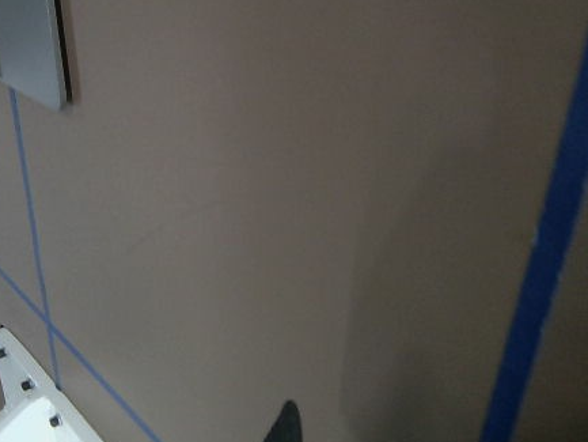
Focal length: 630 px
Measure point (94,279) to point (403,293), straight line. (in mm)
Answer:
Around 285 millimetres
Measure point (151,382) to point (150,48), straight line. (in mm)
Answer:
Around 244 millimetres
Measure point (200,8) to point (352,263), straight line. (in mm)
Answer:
Around 129 millimetres
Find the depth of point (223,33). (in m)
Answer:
Around 0.267 metres
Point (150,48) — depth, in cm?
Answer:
Around 30.9 centimetres
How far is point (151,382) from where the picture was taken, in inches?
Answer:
Around 17.4 inches
